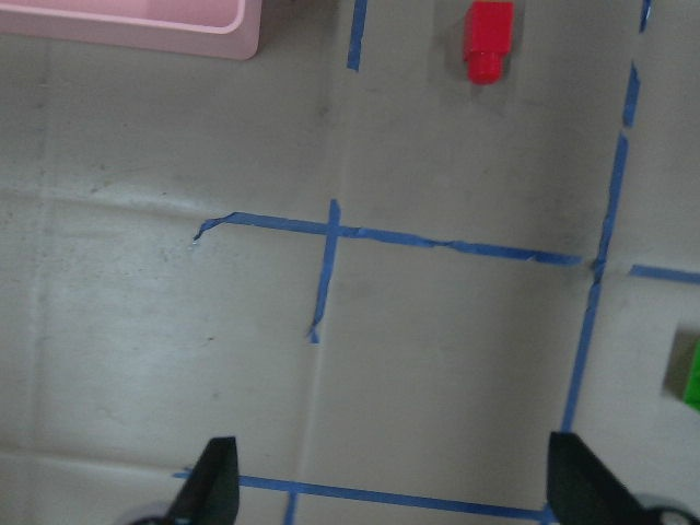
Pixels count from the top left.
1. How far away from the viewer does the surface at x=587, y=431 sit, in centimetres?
Approximately 46.9 cm.
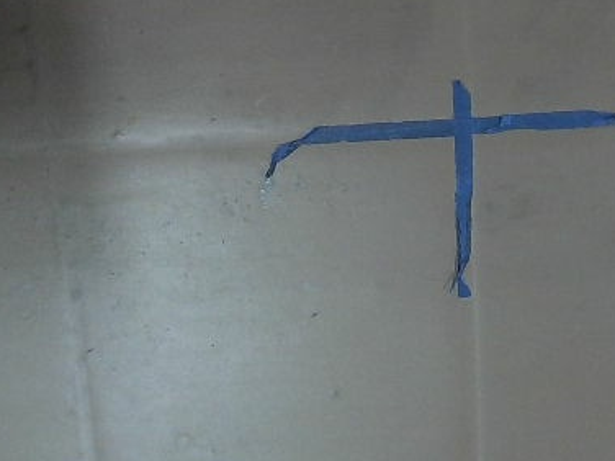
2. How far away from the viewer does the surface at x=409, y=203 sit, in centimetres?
Approximately 45.0 cm.
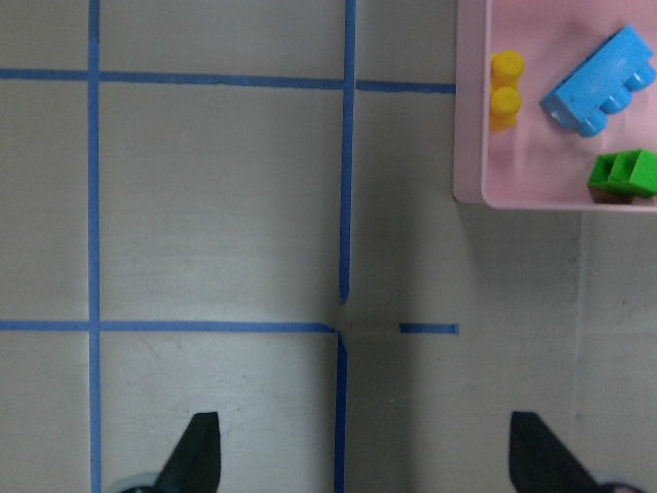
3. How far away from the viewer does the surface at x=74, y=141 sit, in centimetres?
Approximately 44.7 cm.
